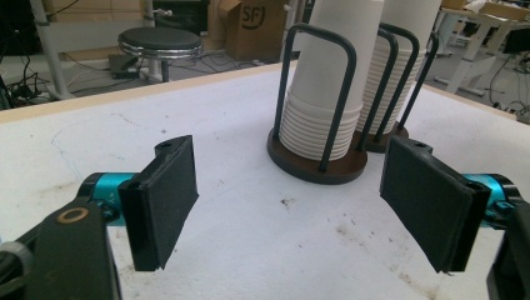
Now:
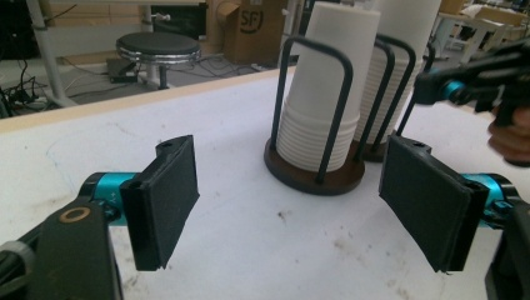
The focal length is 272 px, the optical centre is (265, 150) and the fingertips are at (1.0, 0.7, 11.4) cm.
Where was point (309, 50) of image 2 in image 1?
[312, 38]
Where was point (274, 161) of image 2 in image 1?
[277, 150]
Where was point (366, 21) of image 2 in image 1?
[370, 8]
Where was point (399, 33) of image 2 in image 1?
[402, 23]
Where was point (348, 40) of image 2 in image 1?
[351, 28]
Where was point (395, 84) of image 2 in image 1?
[398, 74]
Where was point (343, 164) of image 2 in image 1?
[345, 153]
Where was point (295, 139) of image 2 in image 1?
[298, 128]
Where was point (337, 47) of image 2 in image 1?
[341, 34]
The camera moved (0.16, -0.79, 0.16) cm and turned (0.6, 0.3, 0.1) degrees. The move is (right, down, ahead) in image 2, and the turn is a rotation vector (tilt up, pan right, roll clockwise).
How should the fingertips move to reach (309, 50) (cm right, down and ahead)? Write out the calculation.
Match in image 1: (312, 38)
Lens distortion: small
Corrected for the turn = (312, 38) rotated by (-0.6, -0.3, -0.1) degrees = (310, 41)
Disparity in y = 41 - 50 = -9 px, too small to triangulate
Estimated depth ≈ 22.7 cm
Right of the camera = (x - centre x) × depth / focal length = (309 - 265) × 22.7 / 272 = 3.7 cm
Down from the camera = (y - centre y) × depth / focal length = (50 - 150) × 22.7 / 272 = -8.3 cm
Offset = (right, down, depth) - fingertips = (3.7, -8.3, 22.7) - (1.0, 0.7, 11.4) = (2.7, -9.0, 11.3) cm
Between the fingers? no
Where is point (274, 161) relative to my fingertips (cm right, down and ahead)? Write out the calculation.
Match in image 1: (277, 150)
Lens distortion: small
Corrected for the turn = (277, 150) rotated by (-0.6, -0.3, -0.1) degrees = (276, 153)
Disparity in y = 153 - 161 = -8 px, too small to triangulate
Estimated depth ≈ 26.9 cm
Right of the camera = (x - centre x) × depth / focal length = (274 - 265) × 26.9 / 272 = 0.9 cm
Down from the camera = (y - centre y) × depth / focal length = (161 - 150) × 26.9 / 272 = 1.1 cm
Offset = (right, down, depth) - fingertips = (0.9, 1.1, 26.9) - (1.0, 0.7, 11.4) = (-0.1, 0.4, 15.5) cm
Between the fingers? no
